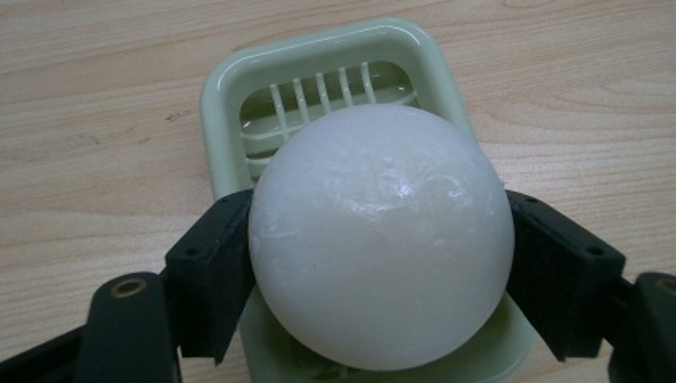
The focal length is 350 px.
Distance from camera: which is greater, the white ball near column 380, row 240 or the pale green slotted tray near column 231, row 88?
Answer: That would be the pale green slotted tray.
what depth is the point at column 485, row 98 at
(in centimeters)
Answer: 14.9 centimeters, roughly.
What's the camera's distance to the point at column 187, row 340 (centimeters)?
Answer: Approximately 7.0 centimeters.
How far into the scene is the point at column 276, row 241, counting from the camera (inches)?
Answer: Estimated at 2.9 inches.
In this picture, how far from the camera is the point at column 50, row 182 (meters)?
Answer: Its depth is about 0.142 meters.
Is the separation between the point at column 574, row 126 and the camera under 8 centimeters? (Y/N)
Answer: N
